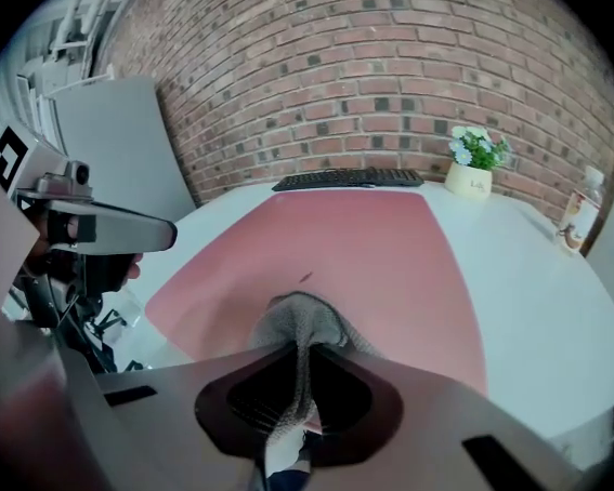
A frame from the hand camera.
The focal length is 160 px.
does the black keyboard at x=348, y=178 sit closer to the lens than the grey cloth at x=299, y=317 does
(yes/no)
no
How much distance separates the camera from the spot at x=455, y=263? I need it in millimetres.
160
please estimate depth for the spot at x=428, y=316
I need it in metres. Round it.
0.12
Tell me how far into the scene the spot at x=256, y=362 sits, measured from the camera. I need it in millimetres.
70
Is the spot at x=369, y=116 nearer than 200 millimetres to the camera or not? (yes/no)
no
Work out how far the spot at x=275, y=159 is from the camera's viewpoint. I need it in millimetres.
613
